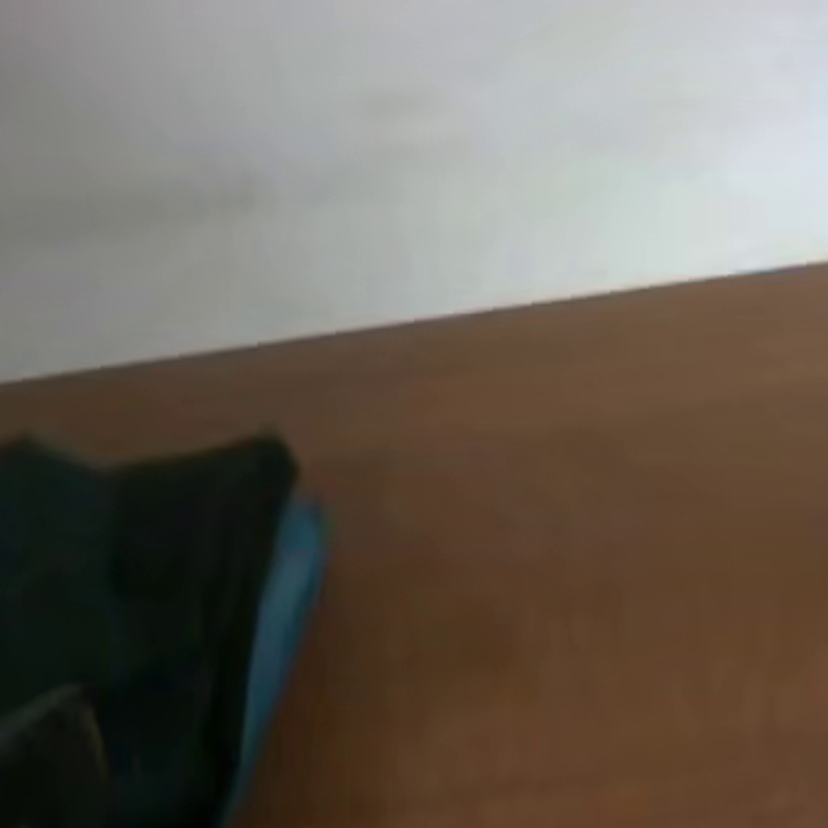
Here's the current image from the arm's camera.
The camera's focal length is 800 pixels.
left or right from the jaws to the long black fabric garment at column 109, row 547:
Left
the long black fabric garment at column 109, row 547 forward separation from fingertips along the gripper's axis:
23 centimeters
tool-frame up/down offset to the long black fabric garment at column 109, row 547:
Down by 13 centimeters
